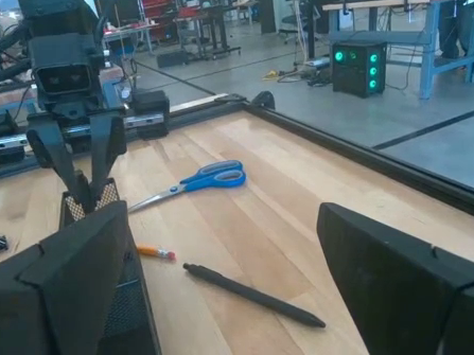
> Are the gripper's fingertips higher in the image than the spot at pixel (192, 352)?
Yes.
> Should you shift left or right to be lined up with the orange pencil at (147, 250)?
Pretty sure it's left.
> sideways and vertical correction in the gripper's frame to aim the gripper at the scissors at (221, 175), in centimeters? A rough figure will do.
Move 2 cm right and 14 cm down.
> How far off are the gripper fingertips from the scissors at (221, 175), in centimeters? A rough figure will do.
I estimate 41 cm.
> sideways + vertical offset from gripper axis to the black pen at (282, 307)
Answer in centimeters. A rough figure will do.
Shift 6 cm right and 16 cm down.
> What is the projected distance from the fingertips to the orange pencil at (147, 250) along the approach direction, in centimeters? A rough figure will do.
Looks like 24 cm.
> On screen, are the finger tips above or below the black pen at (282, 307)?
The finger tips appear above the black pen at (282, 307) in the shot.
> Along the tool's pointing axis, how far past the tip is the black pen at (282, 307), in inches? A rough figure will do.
Still 5 in.
